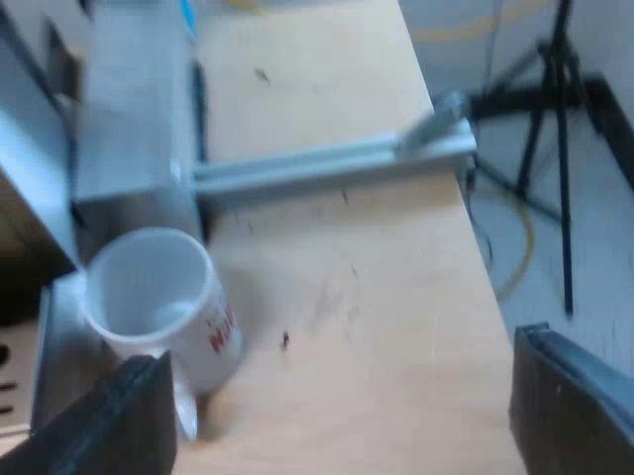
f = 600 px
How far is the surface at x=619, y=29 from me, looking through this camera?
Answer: 138.0 cm
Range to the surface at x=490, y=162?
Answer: 145.9 cm
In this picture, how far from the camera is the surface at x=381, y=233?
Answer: 49.7 cm
